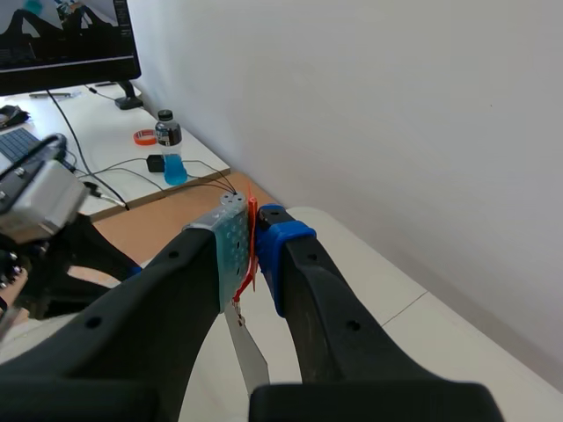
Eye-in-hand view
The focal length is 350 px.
**is the monitor at pixel (66, 40) closer than 200 centimeters to the camera
Yes or no?**
yes

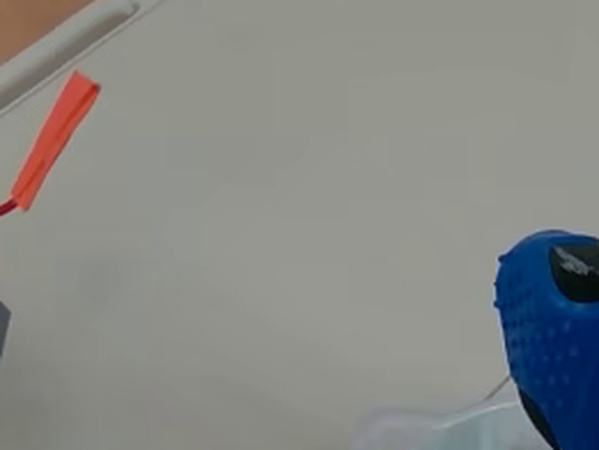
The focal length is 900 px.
**is the point at (258, 350) closer than 20 centimeters to the camera
Yes or no?**
no

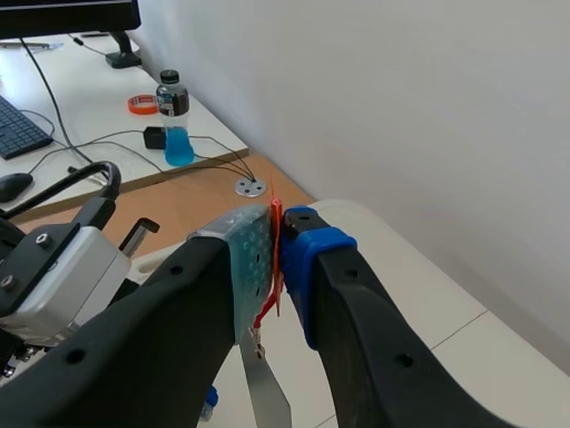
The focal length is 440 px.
**is the point at (295, 386) closer than 25 centimeters to the camera
Yes or no?**
no

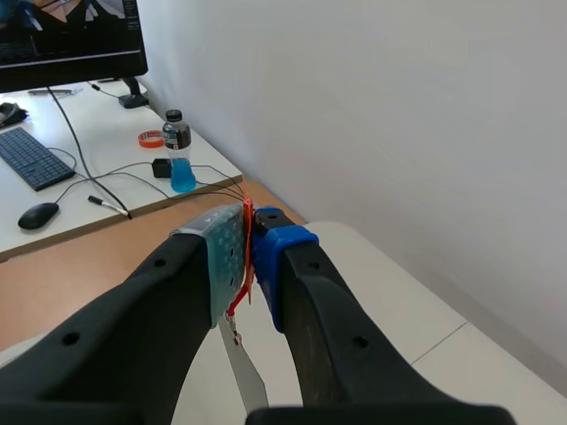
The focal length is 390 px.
**is the keyboard at pixel (27, 158) closer than 55 centimeters to the camera
Yes or no?**
no

